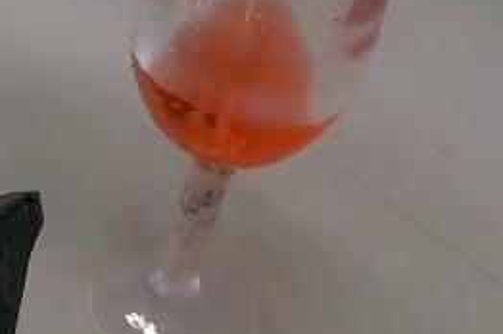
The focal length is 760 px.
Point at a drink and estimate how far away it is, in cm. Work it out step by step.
Position in the image: (227, 91)
Endpoints: (160, 125), (308, 52)
Size in the image = sqrt((308 - 160)^2 + (125 - 52)^2) = 165 px
Real size: about 4.8 cm
Distance = focal length * real size / size in the image = 760 * 4.8 / 165 = 22.1 cm
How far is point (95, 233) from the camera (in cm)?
30.2
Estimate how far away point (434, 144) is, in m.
0.414
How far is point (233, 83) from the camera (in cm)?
20.3
